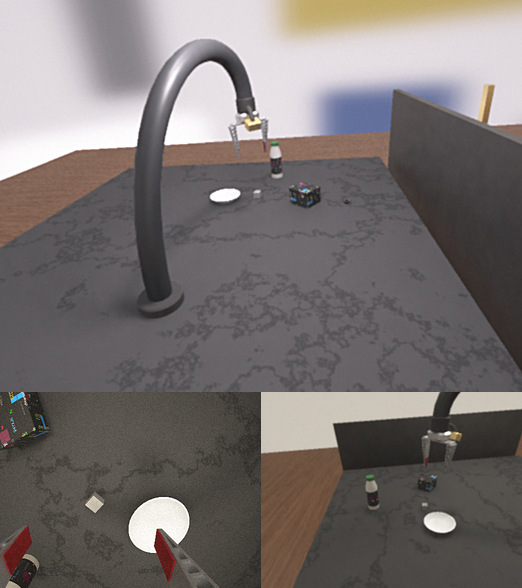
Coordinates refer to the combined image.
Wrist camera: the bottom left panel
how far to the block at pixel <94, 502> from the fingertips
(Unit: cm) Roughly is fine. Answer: Something like 14 cm.
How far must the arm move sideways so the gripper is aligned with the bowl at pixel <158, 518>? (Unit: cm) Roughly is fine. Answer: 9 cm to the right, approximately.
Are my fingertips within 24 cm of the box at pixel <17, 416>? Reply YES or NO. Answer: YES
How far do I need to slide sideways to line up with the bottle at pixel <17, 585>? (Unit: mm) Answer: That's 141 mm to the left.
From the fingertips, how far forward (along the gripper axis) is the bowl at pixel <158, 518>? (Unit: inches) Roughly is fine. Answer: Approx. 6 in.
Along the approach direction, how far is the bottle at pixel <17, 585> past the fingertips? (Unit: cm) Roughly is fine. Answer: 8 cm.
